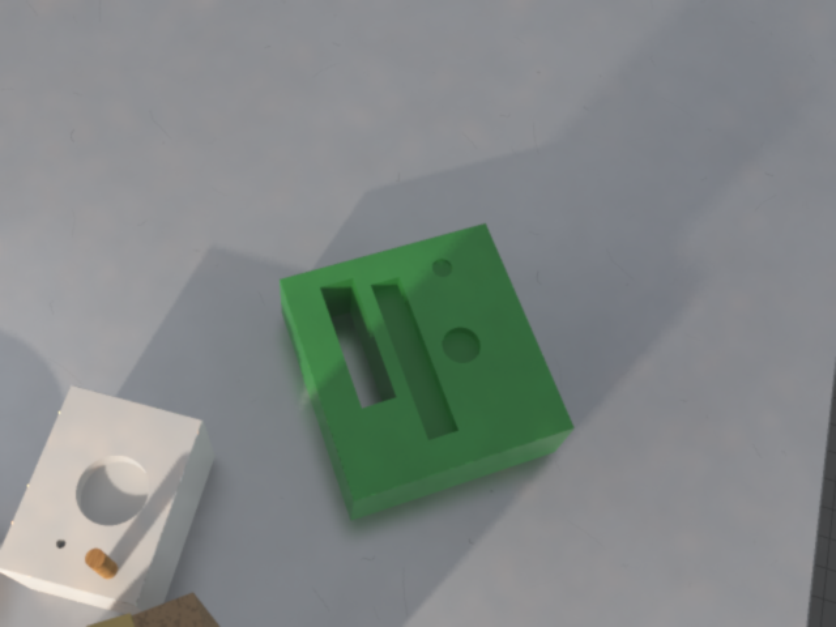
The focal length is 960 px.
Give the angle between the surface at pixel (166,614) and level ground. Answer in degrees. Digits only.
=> 0
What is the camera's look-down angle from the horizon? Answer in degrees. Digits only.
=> 65
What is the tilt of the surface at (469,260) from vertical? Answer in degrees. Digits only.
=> 90
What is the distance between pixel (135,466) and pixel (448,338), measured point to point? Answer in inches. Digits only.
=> 7
